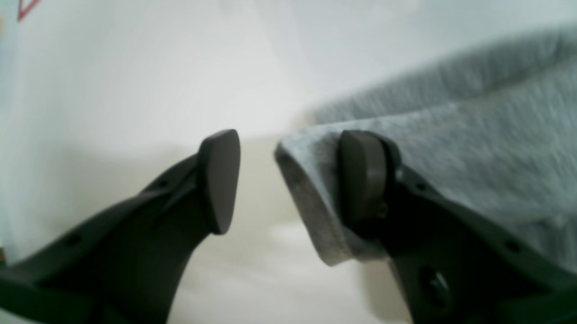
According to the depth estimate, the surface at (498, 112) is 13.4 cm from the camera.
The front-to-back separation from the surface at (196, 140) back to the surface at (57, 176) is 8.6 cm.
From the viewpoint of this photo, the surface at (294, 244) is 18.3 cm away.
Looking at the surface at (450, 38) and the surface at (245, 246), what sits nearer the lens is the surface at (450, 38).
